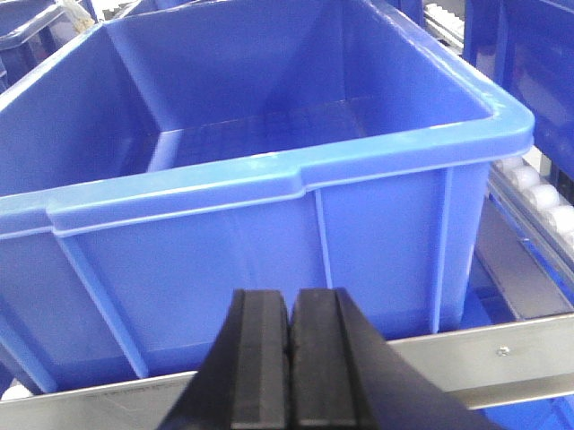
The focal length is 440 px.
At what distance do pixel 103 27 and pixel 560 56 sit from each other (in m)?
0.523

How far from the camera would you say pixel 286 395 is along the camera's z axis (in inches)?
2.95

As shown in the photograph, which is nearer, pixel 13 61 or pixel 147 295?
pixel 147 295

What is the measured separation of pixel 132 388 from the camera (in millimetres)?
284

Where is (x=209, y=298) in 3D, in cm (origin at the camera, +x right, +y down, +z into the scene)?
(-4.5, 5.8, 26.2)

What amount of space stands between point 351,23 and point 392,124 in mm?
187

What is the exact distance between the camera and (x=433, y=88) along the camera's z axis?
11.43 inches

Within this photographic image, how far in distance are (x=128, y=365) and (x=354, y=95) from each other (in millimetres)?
417

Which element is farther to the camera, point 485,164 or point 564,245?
point 564,245

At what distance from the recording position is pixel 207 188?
0.208 m

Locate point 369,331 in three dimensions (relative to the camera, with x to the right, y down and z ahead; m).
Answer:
(0.017, 0.026, 0.089)

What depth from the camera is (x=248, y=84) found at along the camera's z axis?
632mm

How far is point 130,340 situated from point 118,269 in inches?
2.37

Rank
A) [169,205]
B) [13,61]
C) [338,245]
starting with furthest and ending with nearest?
[13,61] > [338,245] > [169,205]

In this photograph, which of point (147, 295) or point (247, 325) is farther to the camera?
point (147, 295)

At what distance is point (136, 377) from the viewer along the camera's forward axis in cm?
30.0

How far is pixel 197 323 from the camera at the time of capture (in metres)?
0.274

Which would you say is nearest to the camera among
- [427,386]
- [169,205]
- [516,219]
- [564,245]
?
[427,386]

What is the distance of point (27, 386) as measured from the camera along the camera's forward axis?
29.6 cm

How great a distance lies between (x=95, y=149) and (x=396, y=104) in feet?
1.062

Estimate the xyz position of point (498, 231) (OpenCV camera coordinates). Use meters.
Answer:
(0.172, 0.026, 0.362)

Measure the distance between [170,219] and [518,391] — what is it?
283 millimetres

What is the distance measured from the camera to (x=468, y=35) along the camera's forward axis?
0.599 m
